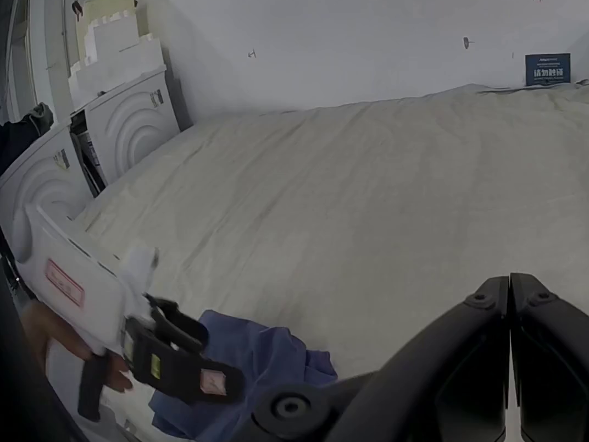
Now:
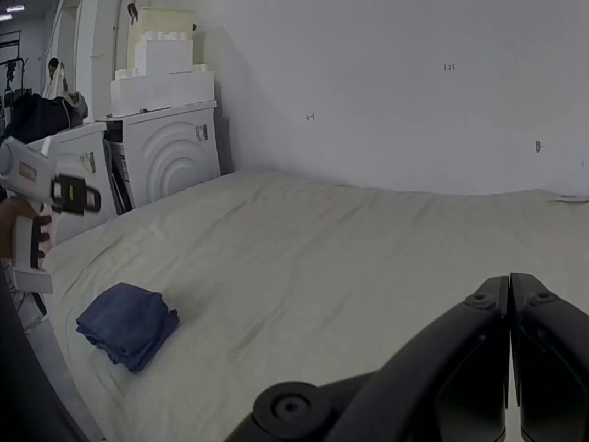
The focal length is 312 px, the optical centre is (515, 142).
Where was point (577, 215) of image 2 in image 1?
[504, 102]
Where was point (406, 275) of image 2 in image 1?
[333, 168]
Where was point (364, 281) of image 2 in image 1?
[296, 179]
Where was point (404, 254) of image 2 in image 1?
[334, 152]
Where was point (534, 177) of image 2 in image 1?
[466, 73]
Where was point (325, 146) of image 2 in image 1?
[269, 78]
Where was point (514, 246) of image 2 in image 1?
[435, 131]
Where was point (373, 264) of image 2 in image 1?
[306, 164]
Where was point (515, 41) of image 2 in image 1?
out of view
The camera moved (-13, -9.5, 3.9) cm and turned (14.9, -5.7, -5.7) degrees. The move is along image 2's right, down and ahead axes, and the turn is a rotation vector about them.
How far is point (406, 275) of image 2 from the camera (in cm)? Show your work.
Match in image 1: (333, 168)
Lens distortion: too large to triangulate
Depth: about 59.5 cm
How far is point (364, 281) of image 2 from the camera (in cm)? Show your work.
Match in image 1: (296, 179)
Lens distortion: too large to triangulate
Depth: about 55.1 cm
